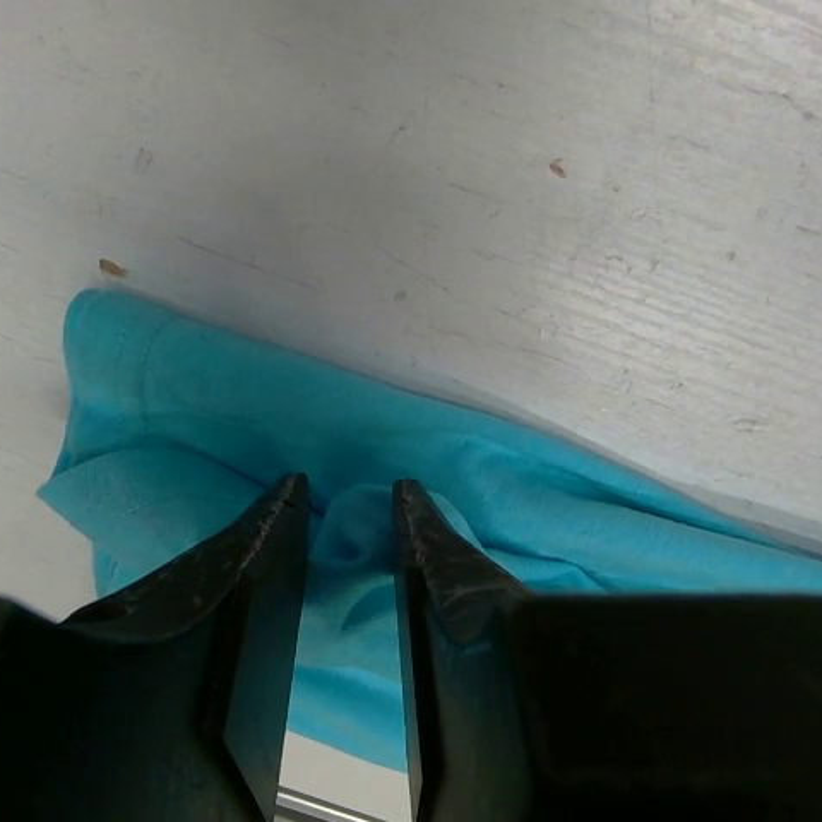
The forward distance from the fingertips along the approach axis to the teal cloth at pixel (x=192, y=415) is 2.3 centimeters.
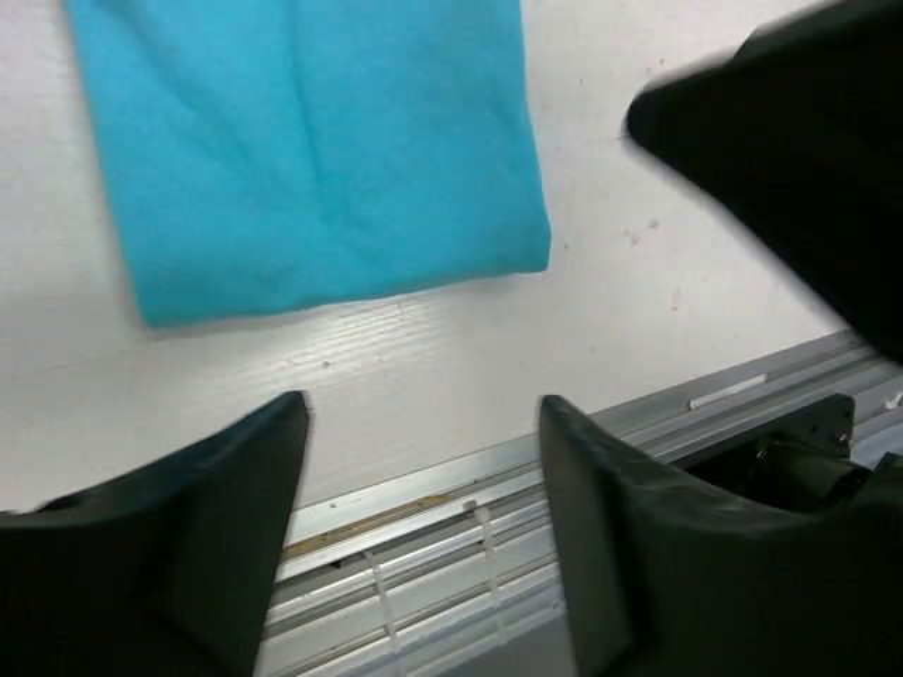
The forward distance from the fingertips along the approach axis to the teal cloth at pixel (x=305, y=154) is 12.1 centimeters.
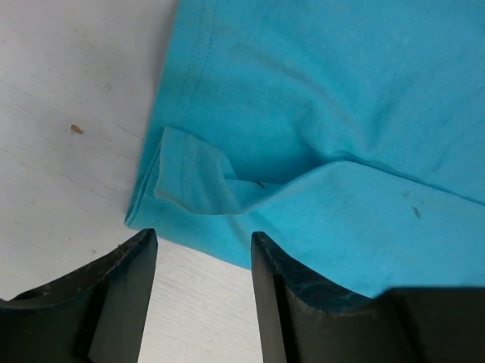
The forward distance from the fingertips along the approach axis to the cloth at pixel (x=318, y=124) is 6.9 centimeters.
